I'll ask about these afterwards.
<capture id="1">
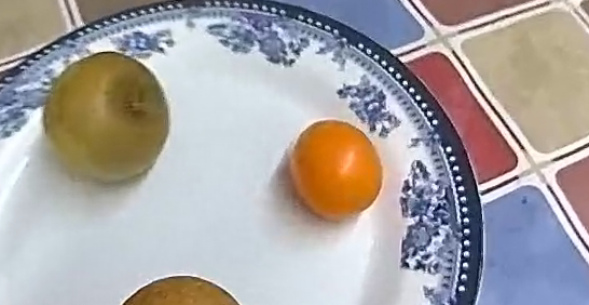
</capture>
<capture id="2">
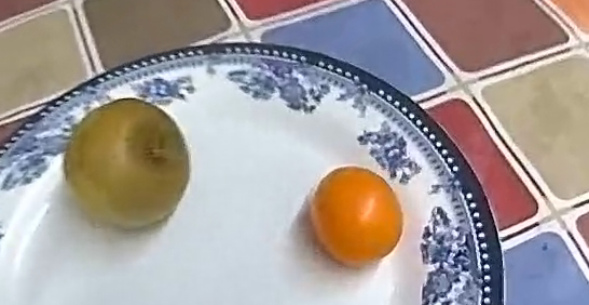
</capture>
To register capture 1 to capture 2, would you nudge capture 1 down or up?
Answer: Down.
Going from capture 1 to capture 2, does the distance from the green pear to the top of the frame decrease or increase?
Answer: Increase.
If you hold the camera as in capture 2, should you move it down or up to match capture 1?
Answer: Down.
